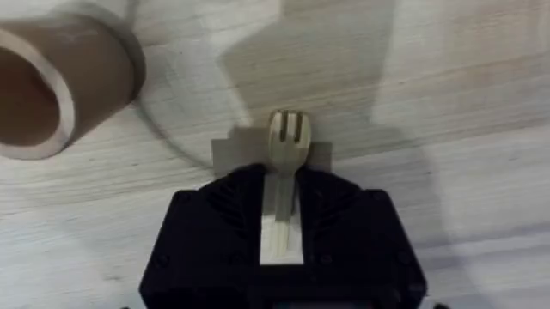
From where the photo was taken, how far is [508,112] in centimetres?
18.7

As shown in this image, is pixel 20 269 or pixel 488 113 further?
pixel 20 269

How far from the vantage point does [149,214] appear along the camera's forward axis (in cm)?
22.4

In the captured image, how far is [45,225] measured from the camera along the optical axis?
229 mm

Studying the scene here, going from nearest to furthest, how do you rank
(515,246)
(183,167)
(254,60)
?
(254,60)
(183,167)
(515,246)

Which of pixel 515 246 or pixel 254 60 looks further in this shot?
pixel 515 246

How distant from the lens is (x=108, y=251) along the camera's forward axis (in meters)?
0.240

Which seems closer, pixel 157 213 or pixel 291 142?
pixel 291 142

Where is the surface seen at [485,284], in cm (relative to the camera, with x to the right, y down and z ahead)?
(16.7, 10.9, 25.3)

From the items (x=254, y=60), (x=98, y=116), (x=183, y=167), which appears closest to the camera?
(x=98, y=116)

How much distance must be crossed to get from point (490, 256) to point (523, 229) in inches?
1.22

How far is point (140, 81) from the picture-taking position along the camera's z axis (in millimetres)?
180

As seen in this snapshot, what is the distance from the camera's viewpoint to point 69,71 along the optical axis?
126mm

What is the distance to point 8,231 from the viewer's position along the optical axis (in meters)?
0.232

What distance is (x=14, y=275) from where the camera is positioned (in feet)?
0.830

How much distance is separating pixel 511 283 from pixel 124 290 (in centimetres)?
31.6

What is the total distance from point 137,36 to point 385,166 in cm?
16.7

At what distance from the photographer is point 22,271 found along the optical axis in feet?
0.823

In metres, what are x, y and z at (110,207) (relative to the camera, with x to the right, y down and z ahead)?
(-0.119, 0.041, 0.222)

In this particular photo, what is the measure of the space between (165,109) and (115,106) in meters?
0.030

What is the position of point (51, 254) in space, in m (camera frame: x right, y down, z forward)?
(-0.176, 0.081, 0.242)

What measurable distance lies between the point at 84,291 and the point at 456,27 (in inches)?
12.95

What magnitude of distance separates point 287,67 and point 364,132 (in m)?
0.063
